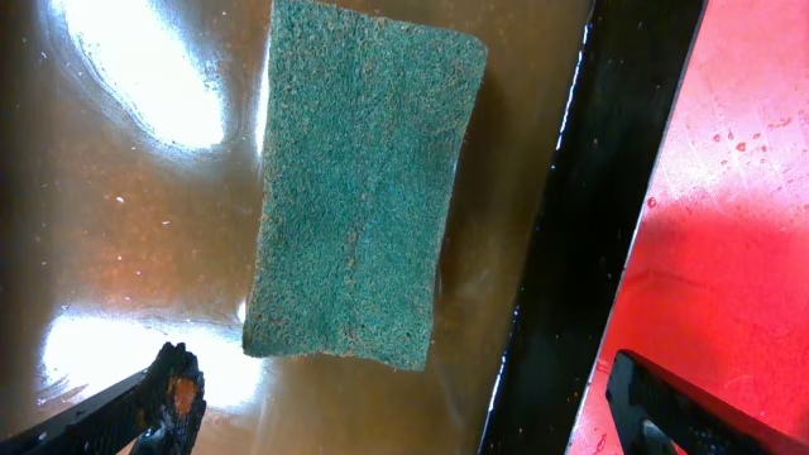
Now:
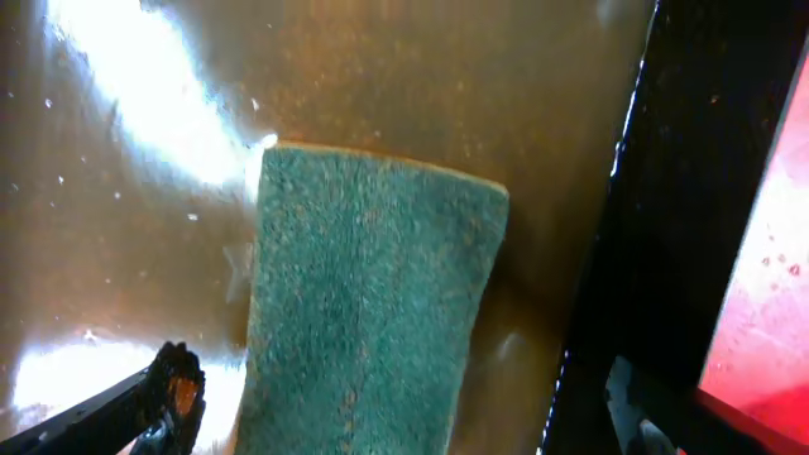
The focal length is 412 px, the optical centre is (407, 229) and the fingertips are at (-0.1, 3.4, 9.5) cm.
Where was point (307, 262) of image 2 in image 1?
[314, 103]
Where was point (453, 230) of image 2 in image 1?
[439, 74]
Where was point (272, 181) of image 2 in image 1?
[283, 24]
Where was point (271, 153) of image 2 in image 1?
[281, 0]
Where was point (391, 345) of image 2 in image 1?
[386, 186]
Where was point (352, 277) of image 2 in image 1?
[352, 125]
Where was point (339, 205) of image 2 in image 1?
[341, 53]
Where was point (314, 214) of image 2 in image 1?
[319, 59]
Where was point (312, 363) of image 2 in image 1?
[319, 198]
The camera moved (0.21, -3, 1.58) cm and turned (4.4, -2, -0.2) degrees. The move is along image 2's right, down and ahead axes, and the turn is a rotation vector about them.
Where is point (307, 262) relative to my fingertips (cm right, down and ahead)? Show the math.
Match in image 1: (314, 103)
Lens distortion: small
Corrected for the turn = (314, 103) rotated by (-4.4, 2, 0.2) degrees = (331, 137)
Shift in y = 137 - 262 = -125 px
Pixels from centre = 137 - 229 = -92 px
Depth = (focal length * move down - pixels from centre * move ahead) / shift = (412 * (-3) - (-92) * 1.58) / (-125) = (-1236 - (-145.36)) / (-125) = -1090.64 / (-125) = 8.7 cm
Right of the camera = (x - centre x) * depth / focal length = (307 - 407) * 8.7 / 412 = -2.1 cm
Down from the camera = (y - centre y) * depth / focal length = (262 - 229) * 8.7 / 412 = 0.7 cm
From the fingertips = (right, down, depth) - fingertips = (-2.1, 0.7, 8.7) - (-0.1, 3.4, 9.5) = (-2.0, -2.7, -0.8) cm
Between the fingers? no
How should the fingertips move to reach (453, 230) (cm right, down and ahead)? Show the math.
Match in image 1: (439, 74)
Lens distortion: small
Corrected for the turn = (439, 74) rotated by (-4.4, 2, 0.2) degrees = (453, 109)
Shift in y = 109 - 230 = -121 px
Pixels from centre = 109 - 229 = -120 px
Depth = (focal length * move down - pixels from centre * move ahead) / shift = (412 * (-3) - (-120) * 1.58) / (-121) = (-1236 - (-189.6)) / (-121) = -1046.4 / (-121) = 8.6 cm
Right of the camera = (x - centre x) * depth / focal length = (453 - 407) * 8.6 / 412 = 1.0 cm
Down from the camera = (y - centre y) * depth / focal length = (230 - 229) * 8.6 / 412 = 0.0 cm
From the fingertips = (right, down, depth) - fingertips = (1.0, 0.0, 8.6) - (-0.1, 3.4, 9.5) = (1.1, -3.4, -0.9) cm
Between the fingers? no
